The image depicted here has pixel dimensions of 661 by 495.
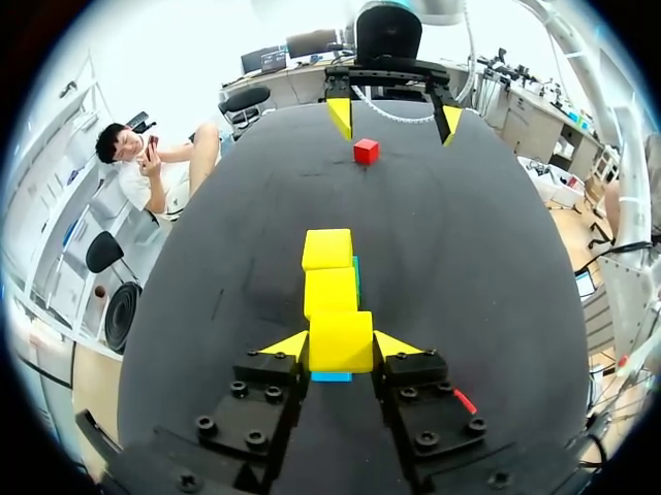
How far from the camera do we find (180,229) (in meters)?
0.314

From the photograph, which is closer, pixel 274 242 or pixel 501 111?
pixel 274 242

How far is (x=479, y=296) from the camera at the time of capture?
0.198 metres

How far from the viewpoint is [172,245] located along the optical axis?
0.960 ft

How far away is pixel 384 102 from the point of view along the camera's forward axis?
0.518m

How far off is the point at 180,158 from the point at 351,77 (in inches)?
48.12

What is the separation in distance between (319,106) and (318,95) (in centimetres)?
209.7

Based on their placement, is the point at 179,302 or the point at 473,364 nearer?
the point at 473,364

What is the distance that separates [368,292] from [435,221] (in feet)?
0.428

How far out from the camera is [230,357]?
191 millimetres

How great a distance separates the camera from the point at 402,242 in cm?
24.7

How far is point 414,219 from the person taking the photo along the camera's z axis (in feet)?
0.867

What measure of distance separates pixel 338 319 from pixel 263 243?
195mm

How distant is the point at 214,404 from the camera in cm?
15.9

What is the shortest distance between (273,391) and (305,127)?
530 millimetres

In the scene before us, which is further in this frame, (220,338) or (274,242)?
(274,242)

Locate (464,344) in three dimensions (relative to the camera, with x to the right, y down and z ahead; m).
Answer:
(0.121, 0.091, 0.174)

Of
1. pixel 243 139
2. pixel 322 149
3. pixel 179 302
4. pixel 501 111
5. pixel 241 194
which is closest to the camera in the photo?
pixel 179 302

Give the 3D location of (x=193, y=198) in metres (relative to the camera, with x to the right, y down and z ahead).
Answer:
(-0.298, -0.110, 0.360)

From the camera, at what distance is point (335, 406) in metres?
0.159

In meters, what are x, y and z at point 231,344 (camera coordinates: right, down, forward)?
(-0.117, 0.100, 0.198)

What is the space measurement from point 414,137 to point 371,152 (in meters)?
0.139

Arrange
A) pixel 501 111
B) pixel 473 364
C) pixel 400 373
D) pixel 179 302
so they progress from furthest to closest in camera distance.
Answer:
pixel 501 111
pixel 179 302
pixel 473 364
pixel 400 373
